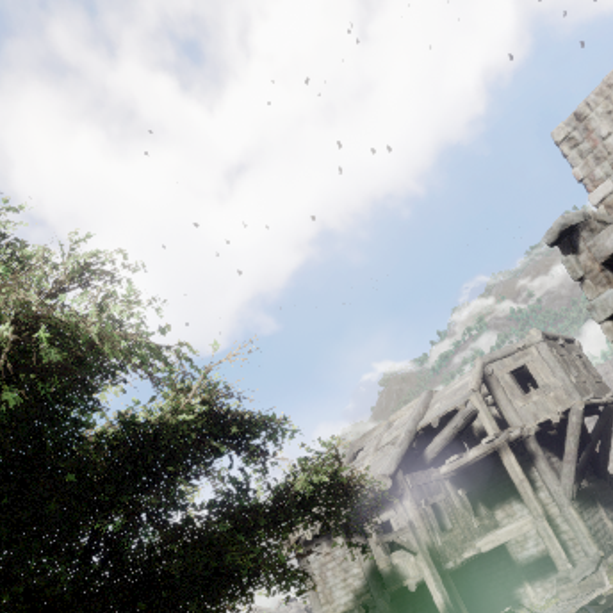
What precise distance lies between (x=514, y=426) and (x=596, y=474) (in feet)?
17.2

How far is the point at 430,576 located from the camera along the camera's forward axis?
45.7 ft

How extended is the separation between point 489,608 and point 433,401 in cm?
785

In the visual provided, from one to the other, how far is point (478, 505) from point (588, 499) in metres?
4.20

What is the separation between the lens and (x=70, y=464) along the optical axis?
623 cm

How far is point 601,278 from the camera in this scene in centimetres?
885

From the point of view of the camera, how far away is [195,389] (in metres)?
7.59

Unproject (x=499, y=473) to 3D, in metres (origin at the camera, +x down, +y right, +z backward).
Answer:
(5.98, 6.98, -18.98)

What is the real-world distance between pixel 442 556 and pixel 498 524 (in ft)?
14.1

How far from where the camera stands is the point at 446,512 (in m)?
17.0

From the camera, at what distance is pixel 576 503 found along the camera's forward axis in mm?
17495

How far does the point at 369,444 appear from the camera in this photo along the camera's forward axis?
21704 mm

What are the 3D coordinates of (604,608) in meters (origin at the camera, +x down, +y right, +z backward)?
(6.34, 6.30, -10.33)

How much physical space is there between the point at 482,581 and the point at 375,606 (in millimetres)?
5052

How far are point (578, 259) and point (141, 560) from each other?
7961mm

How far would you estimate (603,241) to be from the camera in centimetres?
892

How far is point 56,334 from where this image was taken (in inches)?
225

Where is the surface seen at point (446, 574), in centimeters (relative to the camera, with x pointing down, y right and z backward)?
(775, 404, -1497)

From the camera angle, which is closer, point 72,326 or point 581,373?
point 72,326
